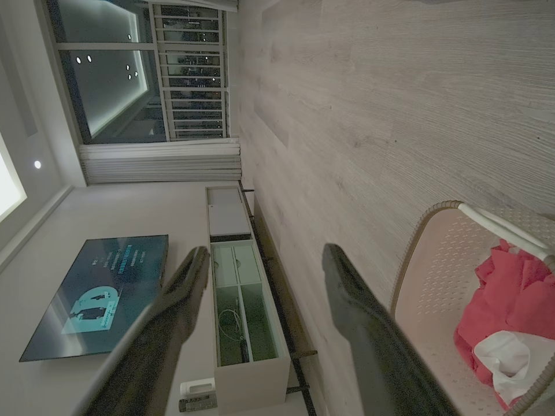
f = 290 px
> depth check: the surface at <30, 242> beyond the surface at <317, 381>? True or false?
True
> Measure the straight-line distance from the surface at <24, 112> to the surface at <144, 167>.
1.49 metres
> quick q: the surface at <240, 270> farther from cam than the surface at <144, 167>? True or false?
False
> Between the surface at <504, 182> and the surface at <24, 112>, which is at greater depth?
The surface at <24, 112>
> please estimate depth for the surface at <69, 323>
1.76 metres
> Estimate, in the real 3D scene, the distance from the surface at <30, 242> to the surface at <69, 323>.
1.49 metres
